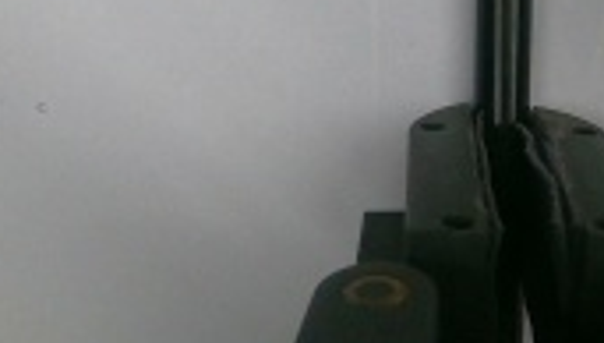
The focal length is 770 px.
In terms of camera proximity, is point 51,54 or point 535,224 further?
point 51,54

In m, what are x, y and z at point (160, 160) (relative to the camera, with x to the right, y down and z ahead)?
(-0.019, -0.002, 0.113)

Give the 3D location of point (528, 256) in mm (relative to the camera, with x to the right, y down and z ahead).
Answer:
(26, 10, 86)

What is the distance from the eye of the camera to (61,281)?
11.8 cm

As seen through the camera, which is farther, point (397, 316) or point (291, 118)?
point (291, 118)

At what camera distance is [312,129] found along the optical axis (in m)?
0.109

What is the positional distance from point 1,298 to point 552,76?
0.085 meters

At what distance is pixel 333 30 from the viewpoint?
0.348 ft

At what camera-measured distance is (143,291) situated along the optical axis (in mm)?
117

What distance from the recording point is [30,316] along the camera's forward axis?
0.393 feet

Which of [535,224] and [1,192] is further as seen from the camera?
[1,192]

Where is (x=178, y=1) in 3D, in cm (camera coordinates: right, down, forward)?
(-1.6, -2.3, 10.9)

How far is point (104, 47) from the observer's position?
0.366 feet

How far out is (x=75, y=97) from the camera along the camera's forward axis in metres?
0.113

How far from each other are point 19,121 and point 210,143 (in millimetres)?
26

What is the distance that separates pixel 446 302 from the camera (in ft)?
0.243

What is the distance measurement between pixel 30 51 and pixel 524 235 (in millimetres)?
72

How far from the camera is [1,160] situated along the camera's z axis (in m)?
0.116

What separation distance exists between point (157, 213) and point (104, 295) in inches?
0.58

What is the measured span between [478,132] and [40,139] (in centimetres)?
6.2

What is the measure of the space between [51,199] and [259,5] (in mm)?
41
